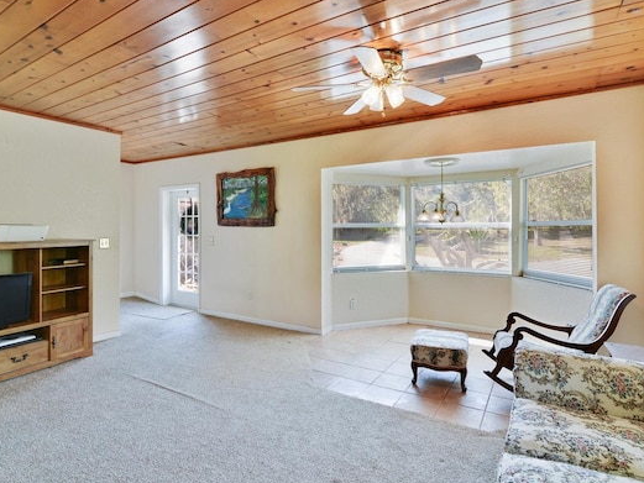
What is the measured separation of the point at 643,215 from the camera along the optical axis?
10.1ft

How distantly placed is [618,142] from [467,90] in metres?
1.27

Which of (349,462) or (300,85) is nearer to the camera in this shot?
(349,462)

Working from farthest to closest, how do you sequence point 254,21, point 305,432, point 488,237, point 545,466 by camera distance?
point 488,237 > point 305,432 > point 254,21 > point 545,466

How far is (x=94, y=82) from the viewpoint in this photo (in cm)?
294

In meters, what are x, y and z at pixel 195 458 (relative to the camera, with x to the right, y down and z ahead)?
(-0.74, 1.28, 2.21)

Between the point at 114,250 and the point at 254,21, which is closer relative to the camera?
the point at 254,21

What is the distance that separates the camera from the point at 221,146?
5328 millimetres

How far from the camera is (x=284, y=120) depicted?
407cm

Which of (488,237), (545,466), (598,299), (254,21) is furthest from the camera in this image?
(488,237)

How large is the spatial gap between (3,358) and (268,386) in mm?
2338

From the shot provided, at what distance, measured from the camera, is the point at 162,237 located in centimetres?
628

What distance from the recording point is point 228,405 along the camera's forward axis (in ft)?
9.40

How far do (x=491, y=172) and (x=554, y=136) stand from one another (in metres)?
1.59

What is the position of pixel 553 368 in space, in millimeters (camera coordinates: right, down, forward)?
(1234, 680, 2068)

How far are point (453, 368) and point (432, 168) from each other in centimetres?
261

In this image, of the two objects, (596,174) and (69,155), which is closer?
(596,174)

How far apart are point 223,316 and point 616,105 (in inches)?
200

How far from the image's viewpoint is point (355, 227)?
5.28 metres

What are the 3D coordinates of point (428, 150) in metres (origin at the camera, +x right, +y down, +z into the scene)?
(1.09, -0.94, 3.89)

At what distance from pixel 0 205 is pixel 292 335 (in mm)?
3371

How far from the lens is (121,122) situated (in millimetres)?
4137

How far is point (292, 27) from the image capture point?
6.94 ft
